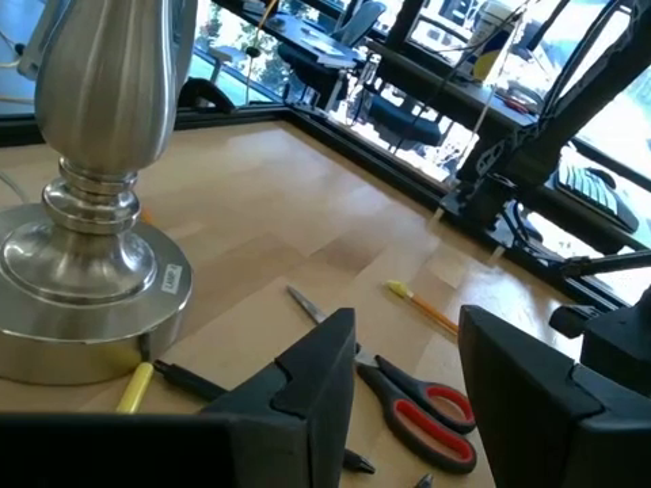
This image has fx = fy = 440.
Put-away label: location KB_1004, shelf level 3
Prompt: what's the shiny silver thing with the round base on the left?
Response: It looks like the base of a table lamp.

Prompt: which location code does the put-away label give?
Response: The label gives location KB_1004.

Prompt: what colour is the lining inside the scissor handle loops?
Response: Red

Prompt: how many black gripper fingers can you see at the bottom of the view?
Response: Two

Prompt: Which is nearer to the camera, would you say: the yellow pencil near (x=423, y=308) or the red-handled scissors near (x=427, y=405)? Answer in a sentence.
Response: The red-handled scissors is closer.

